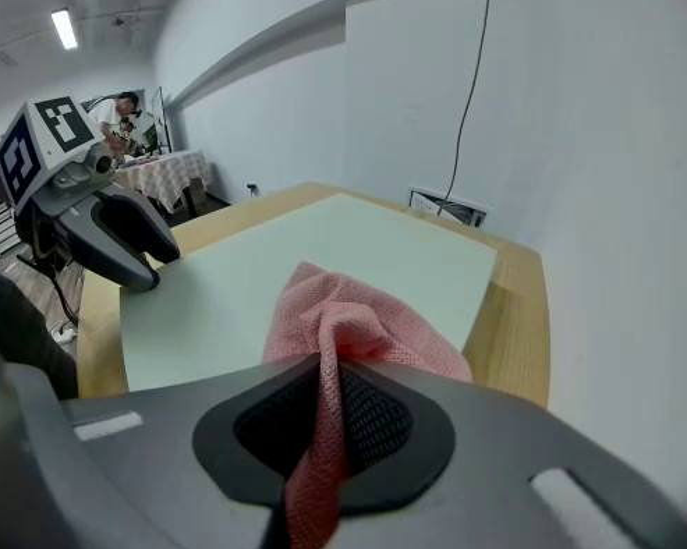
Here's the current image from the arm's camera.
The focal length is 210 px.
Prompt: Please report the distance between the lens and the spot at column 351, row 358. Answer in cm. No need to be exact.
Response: ~11 cm.

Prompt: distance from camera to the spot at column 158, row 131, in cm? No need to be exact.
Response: ~233 cm.

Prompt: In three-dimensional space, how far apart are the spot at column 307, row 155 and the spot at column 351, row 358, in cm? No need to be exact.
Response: ~127 cm.

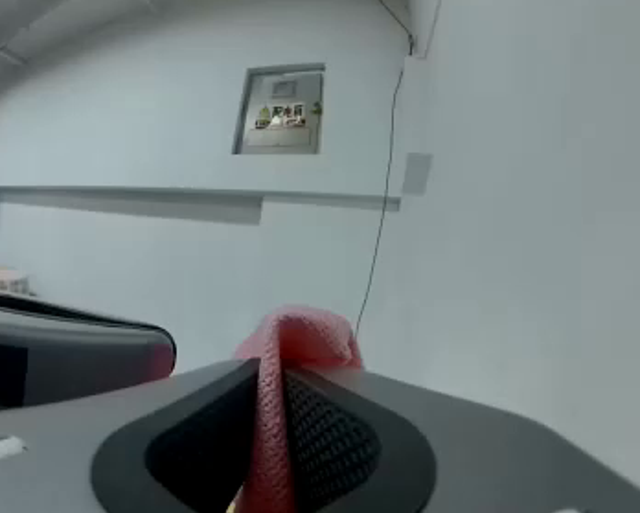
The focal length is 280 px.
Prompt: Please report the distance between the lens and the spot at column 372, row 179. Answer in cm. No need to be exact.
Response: ~125 cm.

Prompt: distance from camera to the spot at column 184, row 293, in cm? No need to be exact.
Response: ~149 cm.

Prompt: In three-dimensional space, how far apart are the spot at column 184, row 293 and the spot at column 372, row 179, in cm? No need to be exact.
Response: ~119 cm.

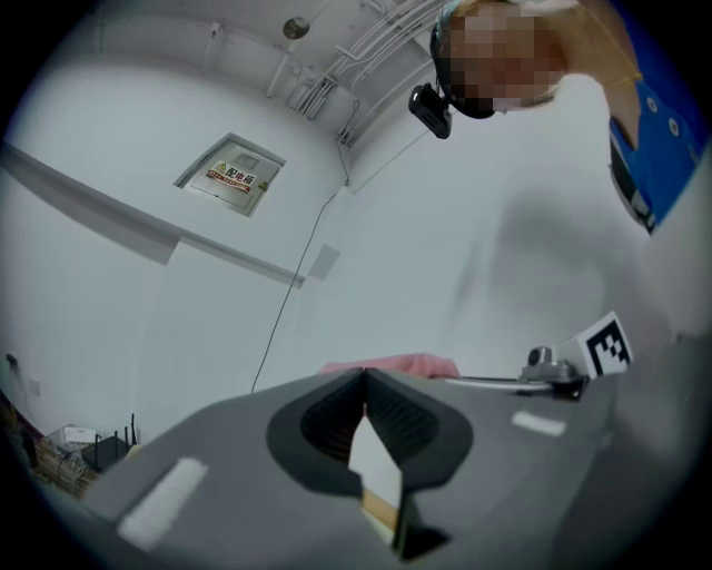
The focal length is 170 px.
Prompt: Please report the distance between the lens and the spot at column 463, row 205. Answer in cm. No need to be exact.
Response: ~41 cm.

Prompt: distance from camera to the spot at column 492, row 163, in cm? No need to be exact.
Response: ~35 cm.

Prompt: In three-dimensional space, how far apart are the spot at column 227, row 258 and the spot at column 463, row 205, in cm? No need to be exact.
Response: ~97 cm.

